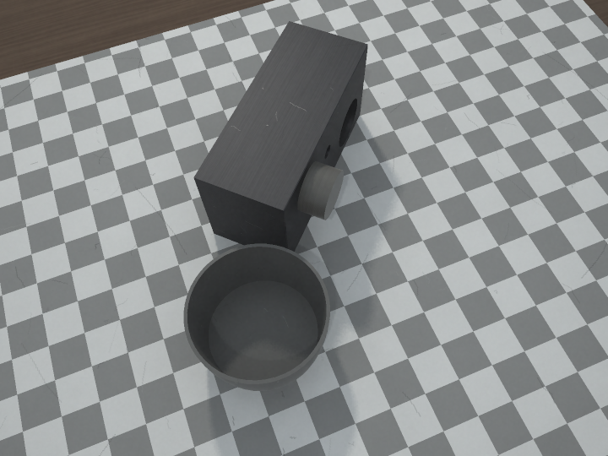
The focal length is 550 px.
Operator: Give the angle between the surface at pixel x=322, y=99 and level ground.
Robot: 0 degrees
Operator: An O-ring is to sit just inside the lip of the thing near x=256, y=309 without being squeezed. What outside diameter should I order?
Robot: 75mm
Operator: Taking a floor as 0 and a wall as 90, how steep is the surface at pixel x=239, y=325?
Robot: 0 degrees
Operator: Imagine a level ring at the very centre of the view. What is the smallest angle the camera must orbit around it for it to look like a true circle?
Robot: 27 degrees
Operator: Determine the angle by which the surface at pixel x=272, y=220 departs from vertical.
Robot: 0 degrees
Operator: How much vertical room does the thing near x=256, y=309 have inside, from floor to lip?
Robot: 41mm
